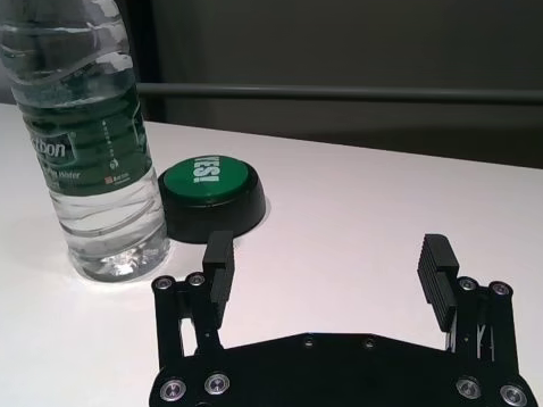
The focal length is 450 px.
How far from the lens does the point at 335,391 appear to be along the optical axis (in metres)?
0.102

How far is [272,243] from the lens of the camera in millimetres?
324

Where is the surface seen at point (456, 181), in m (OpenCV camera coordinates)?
(0.163, -0.020, 0.384)

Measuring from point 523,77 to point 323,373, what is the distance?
90.1 centimetres

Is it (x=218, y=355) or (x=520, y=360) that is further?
(x=520, y=360)

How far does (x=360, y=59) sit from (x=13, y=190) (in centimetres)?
67.0

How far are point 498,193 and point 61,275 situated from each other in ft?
1.113

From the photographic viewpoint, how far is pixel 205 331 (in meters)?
0.136

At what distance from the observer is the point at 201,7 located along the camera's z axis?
2.866 feet

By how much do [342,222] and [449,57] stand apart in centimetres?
63.8

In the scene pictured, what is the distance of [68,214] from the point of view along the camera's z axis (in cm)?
27.1

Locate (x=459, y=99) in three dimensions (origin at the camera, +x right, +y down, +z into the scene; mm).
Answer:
(297, -164, 685)

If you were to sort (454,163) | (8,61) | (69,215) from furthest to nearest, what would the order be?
(454,163) > (69,215) > (8,61)

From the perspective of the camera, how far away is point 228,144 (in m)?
0.466

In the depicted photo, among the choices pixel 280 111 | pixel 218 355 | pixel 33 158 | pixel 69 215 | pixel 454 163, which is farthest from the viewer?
pixel 280 111

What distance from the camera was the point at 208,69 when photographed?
0.944 meters

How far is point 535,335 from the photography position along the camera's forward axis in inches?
9.53

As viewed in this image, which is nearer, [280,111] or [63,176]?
[63,176]

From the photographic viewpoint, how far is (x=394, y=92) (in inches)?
27.45

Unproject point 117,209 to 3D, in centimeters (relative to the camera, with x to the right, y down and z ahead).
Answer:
(-9.1, 0.4, 27.2)

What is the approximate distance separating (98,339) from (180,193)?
110mm

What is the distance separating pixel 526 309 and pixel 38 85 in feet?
0.967

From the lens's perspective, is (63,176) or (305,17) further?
(305,17)
